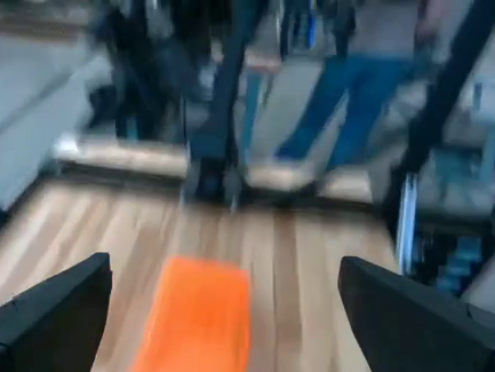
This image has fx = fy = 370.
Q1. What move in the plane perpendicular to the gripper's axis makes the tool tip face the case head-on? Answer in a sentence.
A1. Pointing the fingers straight at the case calls for a shift of 2 centimetres left and 25 centimetres down.

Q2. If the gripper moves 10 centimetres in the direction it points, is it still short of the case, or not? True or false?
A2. True

